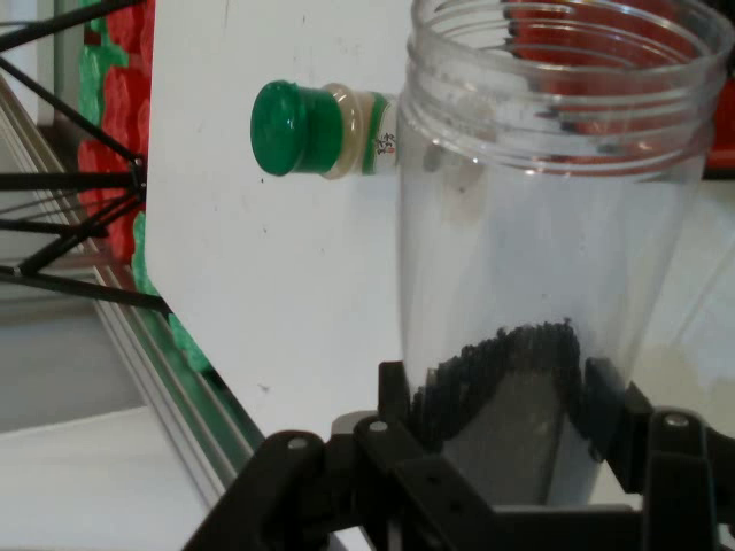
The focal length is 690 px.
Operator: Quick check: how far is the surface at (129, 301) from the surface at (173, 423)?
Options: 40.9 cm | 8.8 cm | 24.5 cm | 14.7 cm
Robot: 14.7 cm
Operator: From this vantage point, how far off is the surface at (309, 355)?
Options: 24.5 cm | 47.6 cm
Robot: 47.6 cm
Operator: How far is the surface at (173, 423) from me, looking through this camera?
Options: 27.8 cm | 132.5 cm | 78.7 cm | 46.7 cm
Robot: 78.7 cm
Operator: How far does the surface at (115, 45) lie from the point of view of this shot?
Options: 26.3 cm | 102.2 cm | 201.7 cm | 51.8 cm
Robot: 102.2 cm
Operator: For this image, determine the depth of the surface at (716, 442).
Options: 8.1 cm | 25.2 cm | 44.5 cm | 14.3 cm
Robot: 14.3 cm
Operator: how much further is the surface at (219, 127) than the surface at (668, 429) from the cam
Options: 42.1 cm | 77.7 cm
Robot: 42.1 cm
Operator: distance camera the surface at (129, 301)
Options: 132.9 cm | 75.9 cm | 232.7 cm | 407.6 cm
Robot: 75.9 cm
